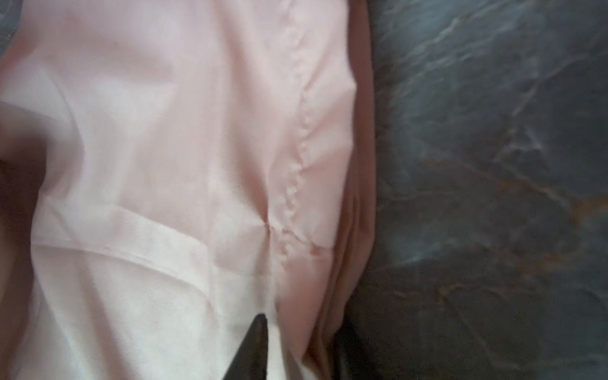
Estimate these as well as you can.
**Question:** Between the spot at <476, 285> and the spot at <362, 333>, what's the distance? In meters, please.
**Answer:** Around 0.039 m, point to point.

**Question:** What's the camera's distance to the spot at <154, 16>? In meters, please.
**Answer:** That's 0.105 m.

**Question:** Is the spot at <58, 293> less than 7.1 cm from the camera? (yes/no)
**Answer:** No.

